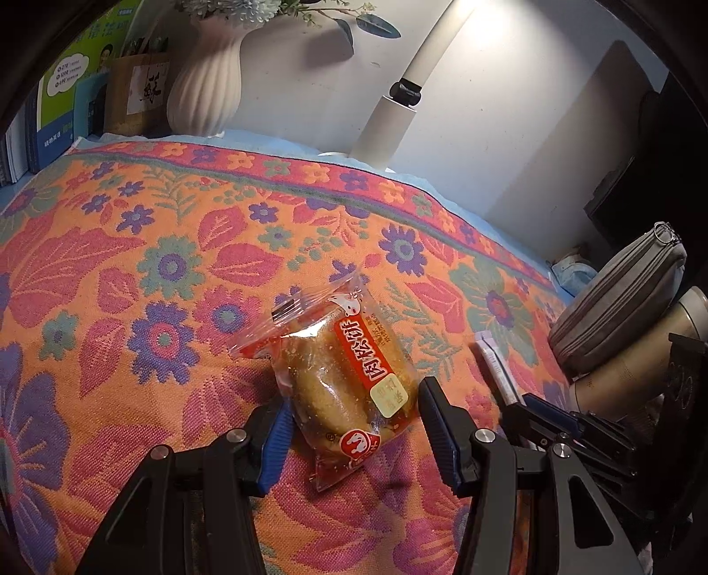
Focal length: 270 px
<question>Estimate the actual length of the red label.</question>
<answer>2.8 centimeters, roughly.</answer>
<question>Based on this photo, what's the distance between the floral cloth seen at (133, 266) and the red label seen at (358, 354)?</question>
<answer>Looks like 13.8 centimeters.</answer>
